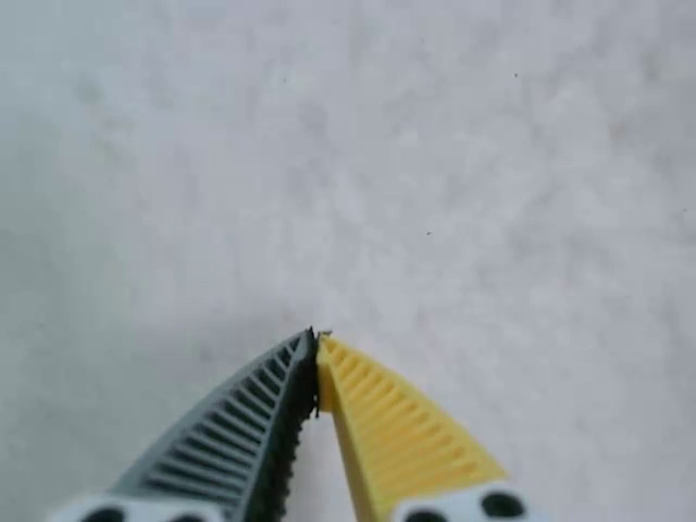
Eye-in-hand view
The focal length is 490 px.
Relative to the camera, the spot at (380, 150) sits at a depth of 170 mm.
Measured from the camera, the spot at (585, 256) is 157 mm away.
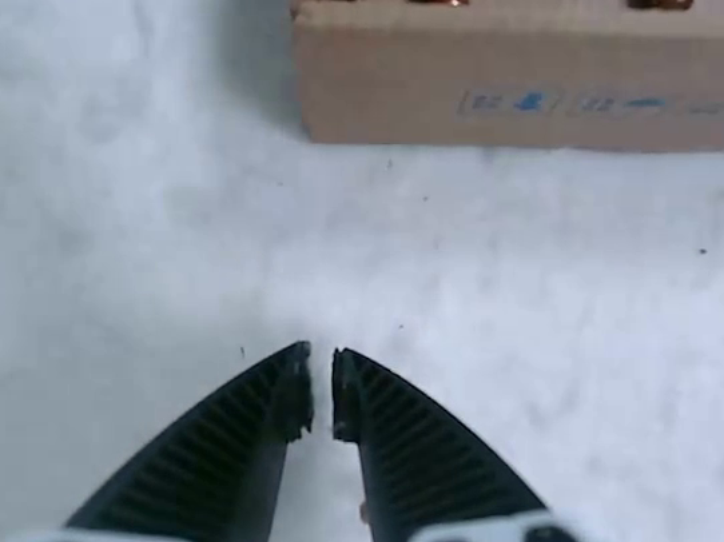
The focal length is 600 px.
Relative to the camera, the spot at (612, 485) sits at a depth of 137 mm.
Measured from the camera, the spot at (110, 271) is 143 mm away.
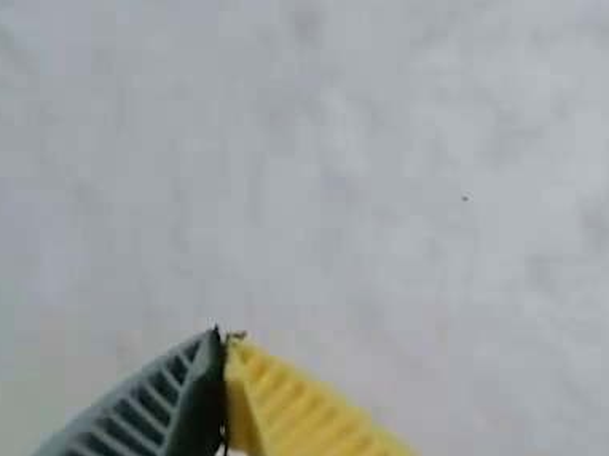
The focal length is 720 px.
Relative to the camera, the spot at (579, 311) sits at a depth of 156 mm.
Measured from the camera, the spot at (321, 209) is 163 mm away.
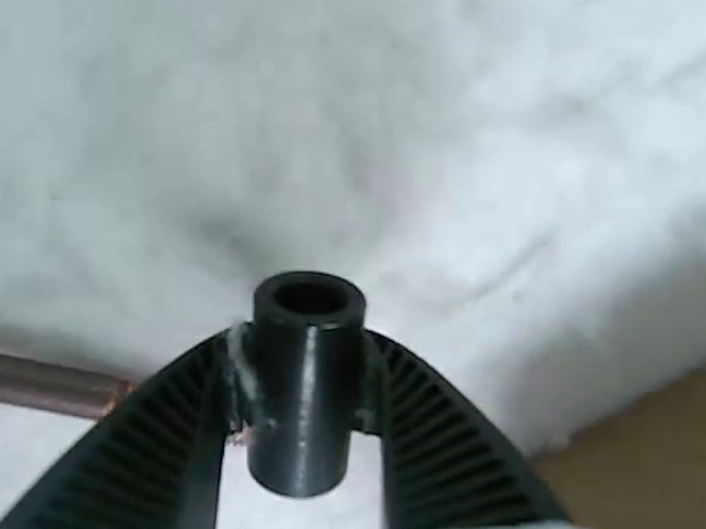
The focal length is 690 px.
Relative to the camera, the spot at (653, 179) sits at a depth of 146 mm.
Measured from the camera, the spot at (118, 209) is 139 mm away.
